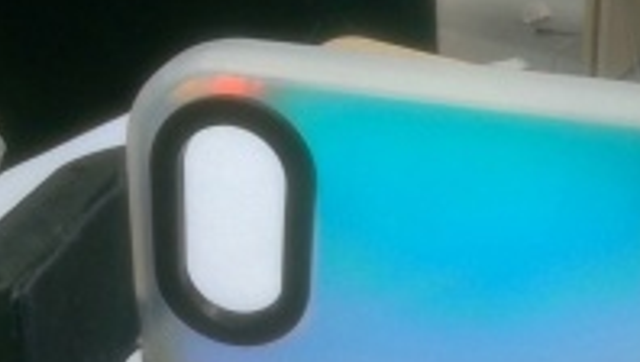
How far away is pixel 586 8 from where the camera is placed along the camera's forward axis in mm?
1686

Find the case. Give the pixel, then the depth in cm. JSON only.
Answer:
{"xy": [480, 315], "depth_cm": 7.9}

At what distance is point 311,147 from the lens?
0.237 ft

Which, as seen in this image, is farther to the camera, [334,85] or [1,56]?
[1,56]

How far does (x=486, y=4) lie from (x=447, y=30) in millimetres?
257

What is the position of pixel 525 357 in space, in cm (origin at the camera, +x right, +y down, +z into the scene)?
(2.4, 2.0, 8.1)

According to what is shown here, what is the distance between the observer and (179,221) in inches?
3.09

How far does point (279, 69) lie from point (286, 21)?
155.3 cm

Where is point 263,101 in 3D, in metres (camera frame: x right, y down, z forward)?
(-0.006, -0.008, 0.071)

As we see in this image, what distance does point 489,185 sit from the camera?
0.072m

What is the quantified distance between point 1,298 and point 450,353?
0.048m

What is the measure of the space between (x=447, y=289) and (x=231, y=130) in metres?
0.029

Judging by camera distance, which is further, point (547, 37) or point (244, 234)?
point (547, 37)

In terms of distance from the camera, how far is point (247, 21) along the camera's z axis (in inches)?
58.71

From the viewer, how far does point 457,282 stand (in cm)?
7.7

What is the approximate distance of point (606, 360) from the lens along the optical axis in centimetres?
7.9

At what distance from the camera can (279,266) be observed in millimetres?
79

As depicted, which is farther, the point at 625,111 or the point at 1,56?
the point at 1,56
